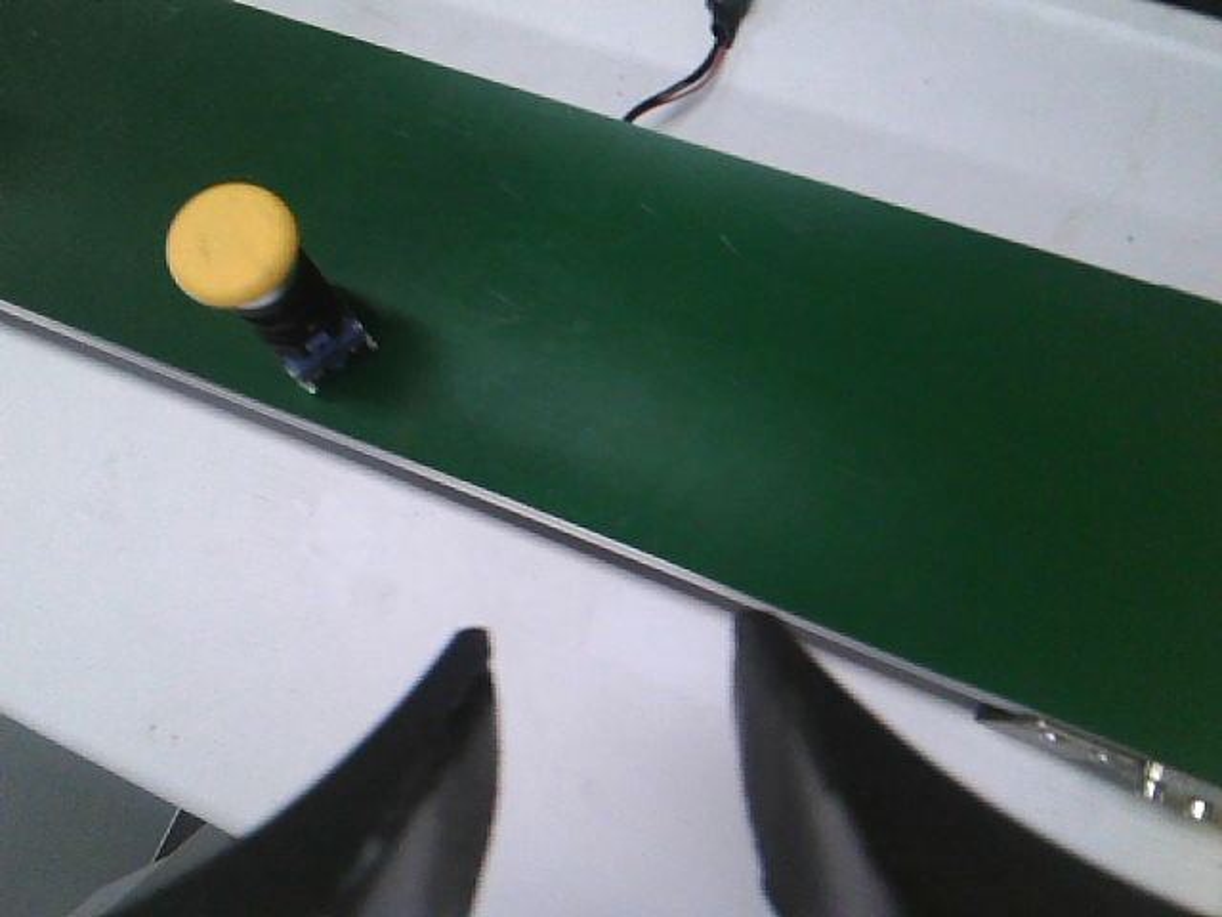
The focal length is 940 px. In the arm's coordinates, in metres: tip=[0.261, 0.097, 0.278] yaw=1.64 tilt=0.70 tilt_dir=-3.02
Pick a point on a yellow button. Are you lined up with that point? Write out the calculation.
Yellow button: pixel (231, 243)
Where the gripper would land if it went straight down: (662, 743)
Gap right in the picture ~ -0.108 m
Gap up in the picture ~ 0.127 m
Picture right, in the arm's axes = (cos(yaw), sin(yaw)) = (cos(1.64), sin(1.64)) = (-0.069, 0.998)
Picture up, in the arm's axes = (-sin(yaw), cos(yaw)) = (-0.998, -0.069)
Move = gap right * picture right + gap up * picture up = -0.108 * (-0.069, 0.998) + 0.127 * (-0.998, -0.069) = (-0.119, -0.117) m
Goal = tip + move = (0.261, 0.097) + (-0.119, -0.117) = (0.142, -0.020) m
Distance to move = sqrt((-0.119)**2 + (-0.117)**2) = 0.167 m
Lined up (within 0.02 m)? 0.167 >= 0.02, so no
